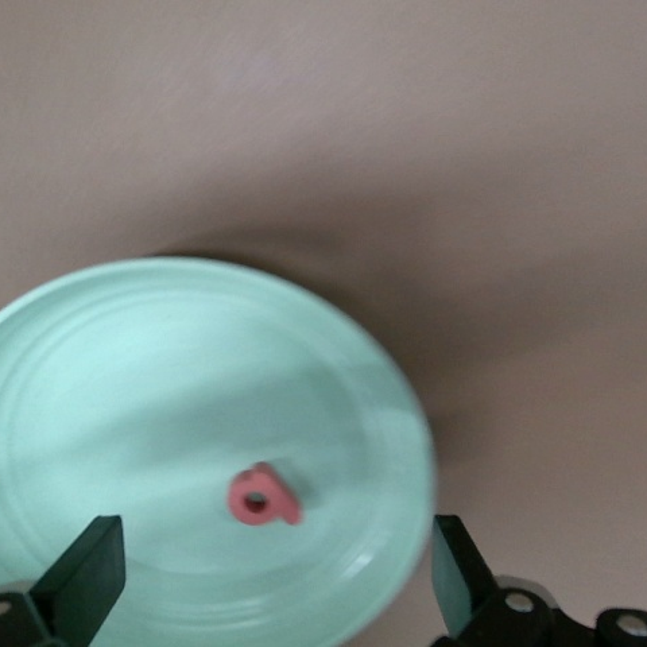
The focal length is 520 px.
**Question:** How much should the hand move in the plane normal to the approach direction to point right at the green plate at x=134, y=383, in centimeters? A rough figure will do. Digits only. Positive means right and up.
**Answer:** [-6, 4]

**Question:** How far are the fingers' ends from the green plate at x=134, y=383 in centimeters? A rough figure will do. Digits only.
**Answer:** 9

